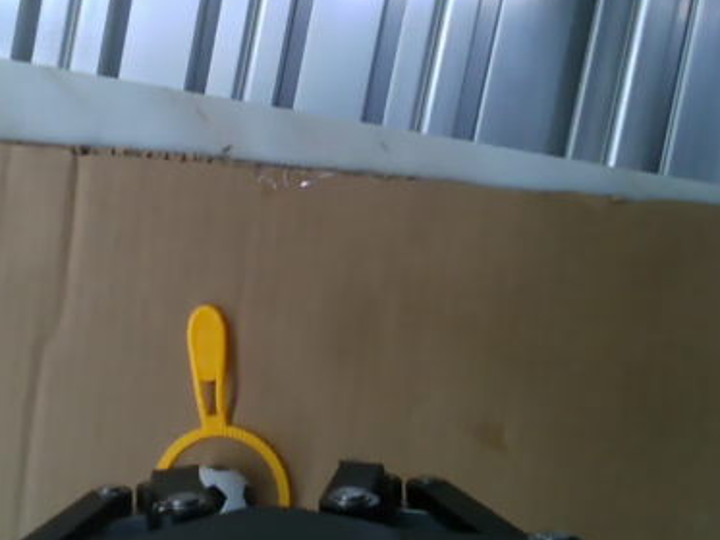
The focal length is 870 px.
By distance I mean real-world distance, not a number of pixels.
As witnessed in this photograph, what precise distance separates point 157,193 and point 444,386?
149 millimetres

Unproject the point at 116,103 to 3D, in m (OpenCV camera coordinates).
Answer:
(-0.107, -0.074, 0.375)

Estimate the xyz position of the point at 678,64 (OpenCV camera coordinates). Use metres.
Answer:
(0.134, -0.087, 0.381)

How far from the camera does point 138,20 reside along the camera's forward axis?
37.5 cm

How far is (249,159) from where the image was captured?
377 mm

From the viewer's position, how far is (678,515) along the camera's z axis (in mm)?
381

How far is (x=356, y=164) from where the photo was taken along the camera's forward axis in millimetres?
378

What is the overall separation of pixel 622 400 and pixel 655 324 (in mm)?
34

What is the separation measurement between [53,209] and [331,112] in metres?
0.129

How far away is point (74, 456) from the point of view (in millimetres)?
376

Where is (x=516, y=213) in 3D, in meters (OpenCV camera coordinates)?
(0.066, -0.024, 0.375)

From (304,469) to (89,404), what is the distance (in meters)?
0.098

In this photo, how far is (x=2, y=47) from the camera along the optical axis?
1.229 ft

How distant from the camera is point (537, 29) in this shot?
0.379 metres

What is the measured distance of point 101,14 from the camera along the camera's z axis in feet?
1.229

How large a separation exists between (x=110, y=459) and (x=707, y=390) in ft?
0.832

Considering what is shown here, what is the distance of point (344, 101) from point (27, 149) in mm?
140

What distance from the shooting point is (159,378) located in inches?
14.77
